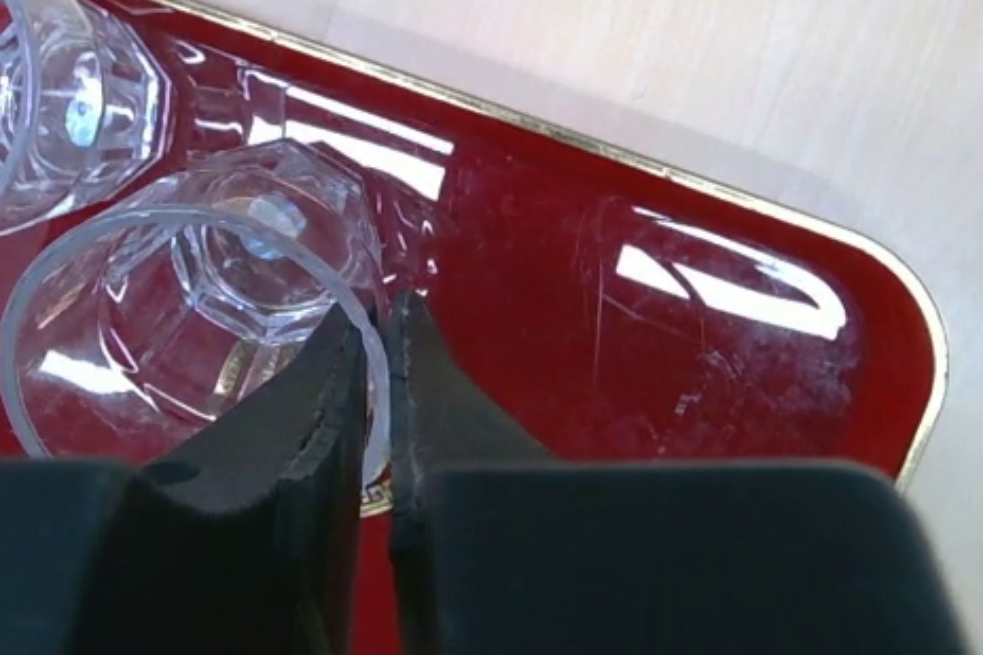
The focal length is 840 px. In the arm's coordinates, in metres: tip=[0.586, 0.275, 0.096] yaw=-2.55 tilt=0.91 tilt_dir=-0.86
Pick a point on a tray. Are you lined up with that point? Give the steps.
Tray: pixel (645, 308)
Spot straight below the gripper: (422, 292)
Error right in the image ≈ 0.052 m
Error up in the image ≈ -0.004 m
Image right, in the arm's axes = (cos(yaw), sin(yaw)) = (cos(-2.55), sin(-2.55)) = (-0.830, -0.558)
Image up, in the arm's axes = (-sin(yaw), cos(yaw)) = (0.558, -0.830)
Move = error right × image right + error up × image up = 0.052 × (-0.830, -0.558) + (-0.004) × (0.558, -0.830) = (-0.045, -0.026) m
New position = tip + move = (0.586, 0.275) + (-0.045, -0.026) = (0.541, 0.249) m
Distance to move = √((-0.045)² + (-0.026)²) = 0.052 m
Lined up (within 0.02 m)? 0.052 ≥ 0.02, so no
